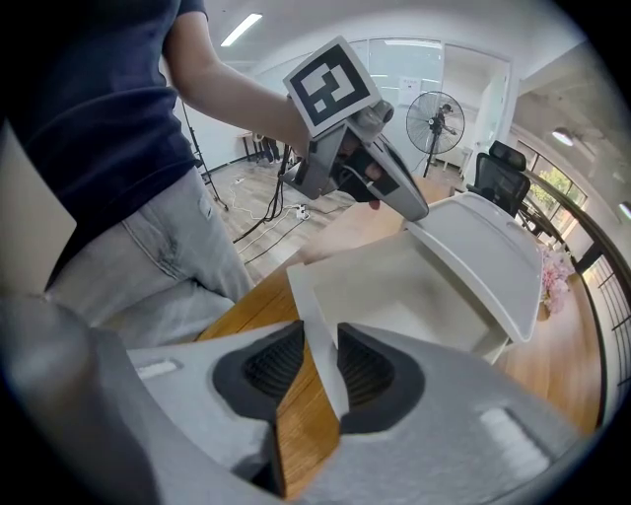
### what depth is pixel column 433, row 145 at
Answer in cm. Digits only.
145

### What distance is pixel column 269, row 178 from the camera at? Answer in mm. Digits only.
2443

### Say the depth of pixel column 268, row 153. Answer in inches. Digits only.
113

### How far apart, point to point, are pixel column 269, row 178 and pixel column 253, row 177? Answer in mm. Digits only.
377

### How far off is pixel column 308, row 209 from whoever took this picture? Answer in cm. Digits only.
171

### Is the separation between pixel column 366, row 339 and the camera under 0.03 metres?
no

